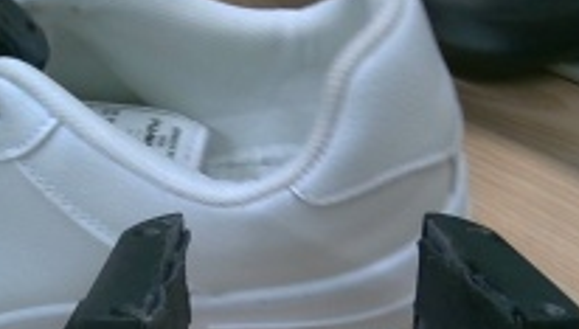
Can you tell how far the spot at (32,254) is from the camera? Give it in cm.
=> Around 17.7 cm
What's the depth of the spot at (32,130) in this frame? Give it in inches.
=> Around 6.4 in
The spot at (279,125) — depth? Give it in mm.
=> Around 209 mm
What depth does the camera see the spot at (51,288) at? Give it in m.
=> Around 0.181 m
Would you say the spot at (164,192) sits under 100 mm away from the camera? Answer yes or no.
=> No
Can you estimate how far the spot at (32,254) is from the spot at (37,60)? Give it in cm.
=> Around 5.7 cm
